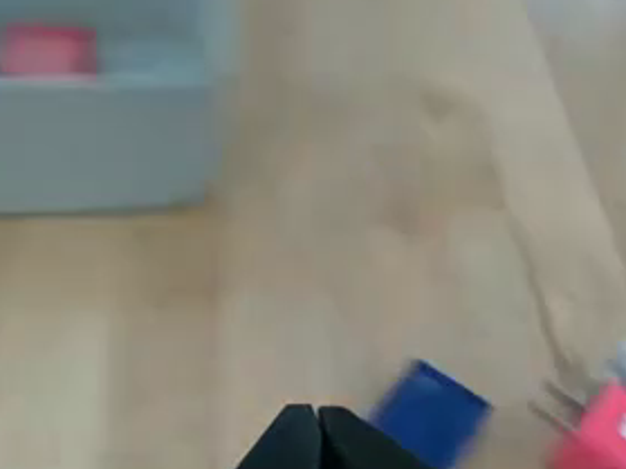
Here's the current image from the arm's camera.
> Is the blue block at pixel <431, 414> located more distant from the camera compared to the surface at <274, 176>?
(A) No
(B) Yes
(A)
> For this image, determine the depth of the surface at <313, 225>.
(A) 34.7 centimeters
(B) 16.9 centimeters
(A)
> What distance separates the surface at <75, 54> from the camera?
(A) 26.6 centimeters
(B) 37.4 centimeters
(B)
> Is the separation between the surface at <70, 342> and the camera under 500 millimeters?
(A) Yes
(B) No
(A)
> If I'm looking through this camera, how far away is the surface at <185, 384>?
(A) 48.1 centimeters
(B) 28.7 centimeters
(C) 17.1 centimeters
(B)
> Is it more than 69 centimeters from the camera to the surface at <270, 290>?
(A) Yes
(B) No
(B)
